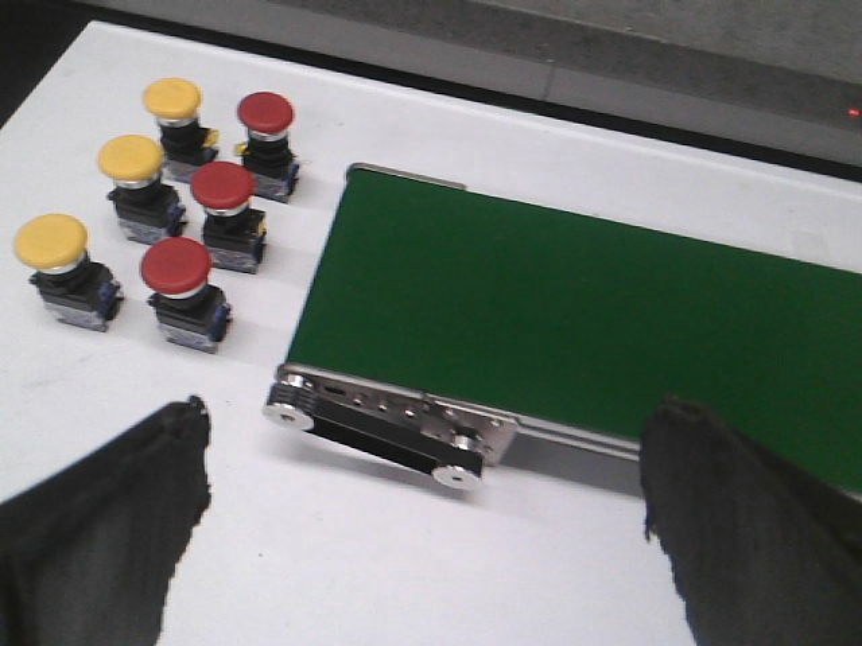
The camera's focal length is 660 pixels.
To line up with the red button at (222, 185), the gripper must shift left.
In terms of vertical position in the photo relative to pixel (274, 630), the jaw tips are further up.
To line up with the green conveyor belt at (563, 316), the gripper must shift right.
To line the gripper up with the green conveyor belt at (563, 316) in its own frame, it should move 8.1 cm to the right and 7.7 cm down.
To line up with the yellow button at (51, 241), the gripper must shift left.
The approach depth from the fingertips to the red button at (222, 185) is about 31.4 cm.
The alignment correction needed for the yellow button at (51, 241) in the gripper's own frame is 20.8 cm to the left and 3.1 cm down.
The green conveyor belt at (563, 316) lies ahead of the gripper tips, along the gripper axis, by 26.4 cm.
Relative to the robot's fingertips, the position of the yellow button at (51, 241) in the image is higher.
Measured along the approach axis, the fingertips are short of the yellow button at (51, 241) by 26.5 cm.
